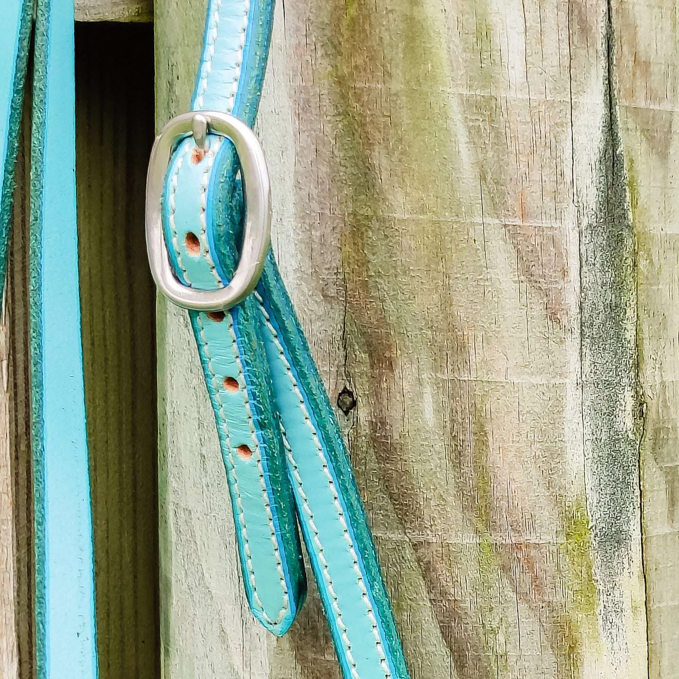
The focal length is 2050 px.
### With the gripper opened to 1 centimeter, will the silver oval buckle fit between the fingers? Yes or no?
No

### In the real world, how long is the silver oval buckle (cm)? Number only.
5.3

